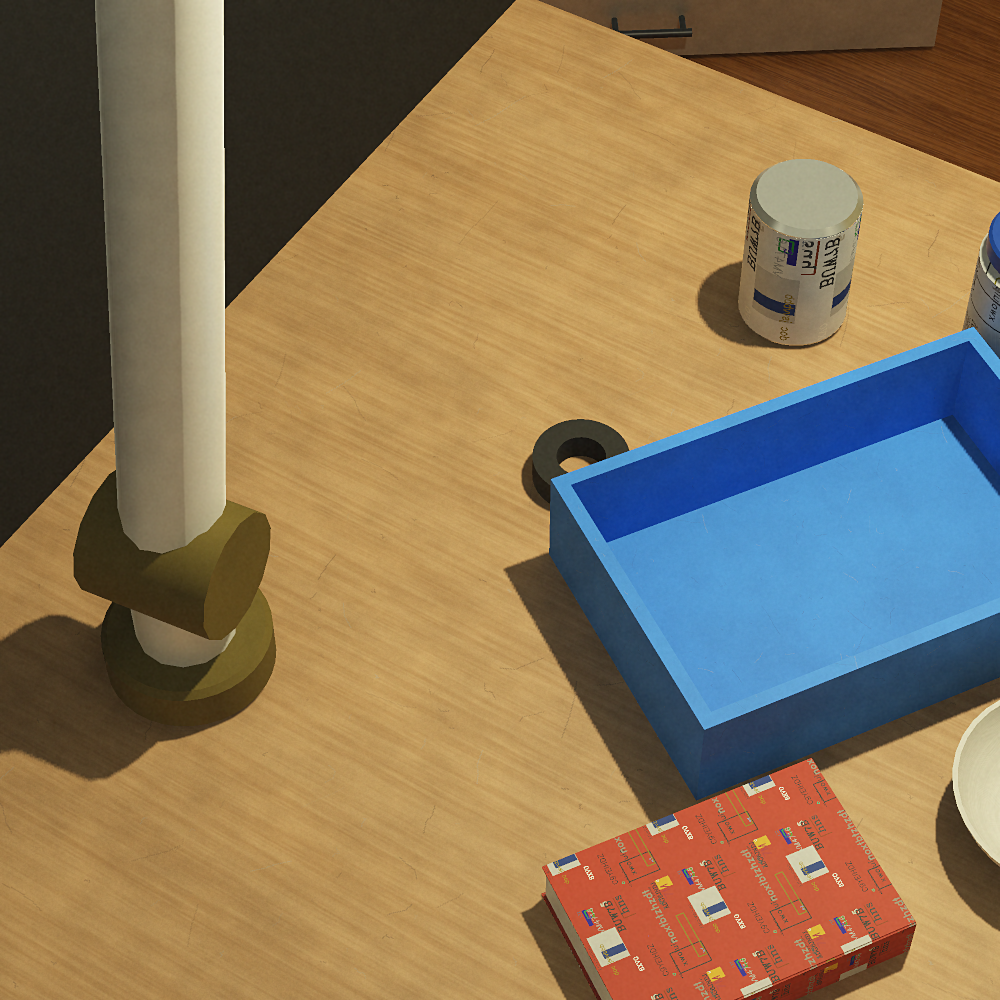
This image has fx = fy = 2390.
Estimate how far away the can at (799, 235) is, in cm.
161.0
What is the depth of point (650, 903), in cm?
132.1
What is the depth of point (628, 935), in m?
1.309
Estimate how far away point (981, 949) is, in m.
1.338
